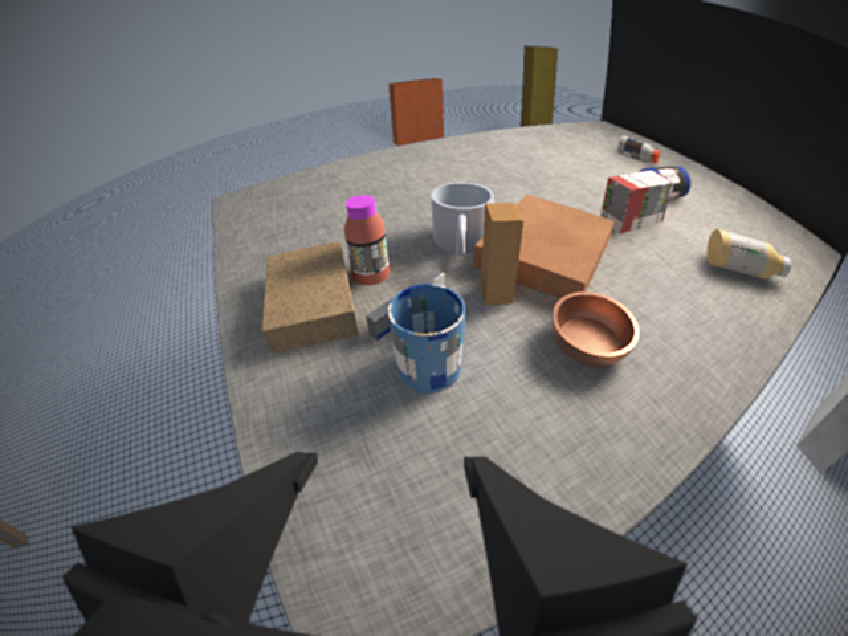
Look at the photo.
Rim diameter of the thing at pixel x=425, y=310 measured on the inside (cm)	5.4 centimetres
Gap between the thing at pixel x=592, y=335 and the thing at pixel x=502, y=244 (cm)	4.7 centimetres
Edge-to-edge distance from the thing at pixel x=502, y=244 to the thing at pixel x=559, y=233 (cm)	0.6 centimetres
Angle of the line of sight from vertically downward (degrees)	47°
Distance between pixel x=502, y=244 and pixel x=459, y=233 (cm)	7.6 centimetres
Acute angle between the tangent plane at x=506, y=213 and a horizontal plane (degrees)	1°
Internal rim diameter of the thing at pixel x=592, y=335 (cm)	7.8 centimetres
